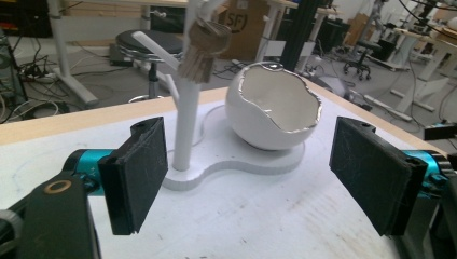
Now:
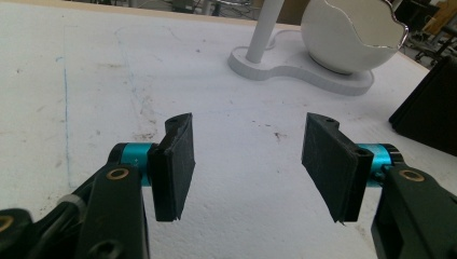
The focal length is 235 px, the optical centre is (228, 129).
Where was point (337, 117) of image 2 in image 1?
[276, 210]
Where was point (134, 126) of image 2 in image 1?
out of view
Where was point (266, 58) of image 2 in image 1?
[195, 159]
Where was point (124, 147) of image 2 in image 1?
on the gripper
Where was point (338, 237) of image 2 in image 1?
out of view
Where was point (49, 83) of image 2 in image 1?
out of view
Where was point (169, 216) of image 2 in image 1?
on the gripper
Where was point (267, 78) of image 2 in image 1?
[199, 182]
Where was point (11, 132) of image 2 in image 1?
out of view
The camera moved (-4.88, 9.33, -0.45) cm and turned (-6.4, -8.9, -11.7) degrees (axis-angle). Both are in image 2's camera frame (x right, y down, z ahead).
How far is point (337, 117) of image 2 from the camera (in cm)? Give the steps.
In image 1: (276, 210)
Lens distortion: small
Without the rotation = (276, 210) rotated by (6.4, 8.9, 11.7) degrees = (298, 196)
Shift in y = 196 - 117 = 79 px
Pixels from centre = 196 - 129 = 67 px
Depth = (focal length * move down - pixels from centre * move ahead) / shift = (235 * 9.33 - 67 * (-0.45)) / 79 = (2192.55 - (-30.15)) / 79 = 2222.7 / 79 = 28.1 cm
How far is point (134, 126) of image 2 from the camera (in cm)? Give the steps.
In image 1: out of view, so can't triangulate
Depth: about 18.8 cm
